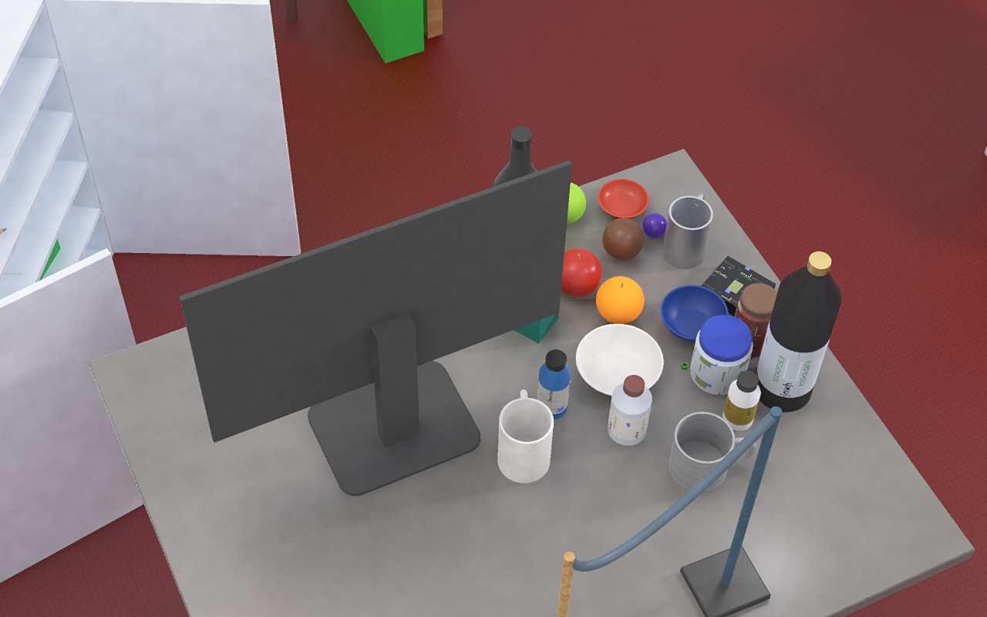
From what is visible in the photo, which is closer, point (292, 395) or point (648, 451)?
point (292, 395)

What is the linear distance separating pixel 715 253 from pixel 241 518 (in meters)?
0.86

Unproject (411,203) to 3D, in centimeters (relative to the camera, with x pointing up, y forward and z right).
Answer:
(22.4, 342.8, -17.5)

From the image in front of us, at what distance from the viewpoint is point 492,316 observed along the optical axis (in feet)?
7.37

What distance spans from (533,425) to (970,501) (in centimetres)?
111.1

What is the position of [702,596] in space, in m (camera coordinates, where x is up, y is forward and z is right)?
(-0.393, 2.197, 0.285)

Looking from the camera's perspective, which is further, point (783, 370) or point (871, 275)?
point (871, 275)

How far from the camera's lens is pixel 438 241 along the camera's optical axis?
6.743 ft

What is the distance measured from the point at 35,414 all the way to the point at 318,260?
0.85 metres

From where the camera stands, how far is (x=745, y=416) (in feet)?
7.68

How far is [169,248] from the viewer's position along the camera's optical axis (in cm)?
331.9

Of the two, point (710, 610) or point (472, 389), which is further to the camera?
point (472, 389)

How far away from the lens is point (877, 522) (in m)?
2.29

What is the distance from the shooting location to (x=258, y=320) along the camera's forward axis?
6.604ft

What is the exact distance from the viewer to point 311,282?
2.00 m

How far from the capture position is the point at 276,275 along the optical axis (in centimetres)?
196.1

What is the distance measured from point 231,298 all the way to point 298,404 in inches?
11.18
